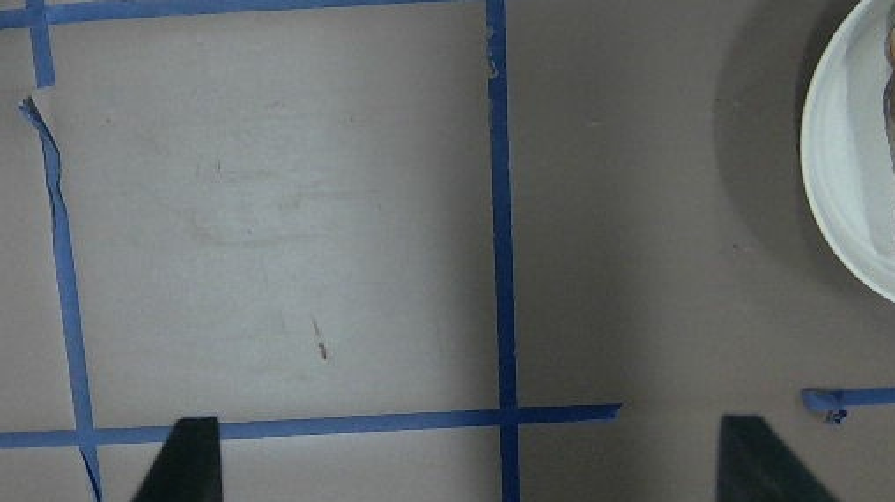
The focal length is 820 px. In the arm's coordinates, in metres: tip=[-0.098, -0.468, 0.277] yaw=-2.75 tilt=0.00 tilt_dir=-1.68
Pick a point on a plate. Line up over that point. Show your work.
Plate: at (846, 159)
Spot straight below the gripper: (425, 193)
Error right in the picture ≈ 0.224 m
Error up in the picture ≈ 0.015 m
Picture right, in the arm's axes = (cos(yaw), sin(yaw)) = (cos(-2.75), sin(-2.75)) = (-0.924, -0.382)
Picture up, in the arm's axes = (-sin(yaw), cos(yaw)) = (0.382, -0.924)
Move = error right × picture right + error up × picture up = 0.224 × (-0.924, -0.382) + 0.015 × (0.382, -0.924) = (-0.201, -0.099) m
New position = tip + move = (-0.098, -0.468) + (-0.201, -0.099) = (-0.299, -0.567) m
Length of the move = √((-0.201)² + (-0.099)²) = 0.224 m
Lined up to begin with (within 0.02 m)? 0.224 ≥ 0.02, so no
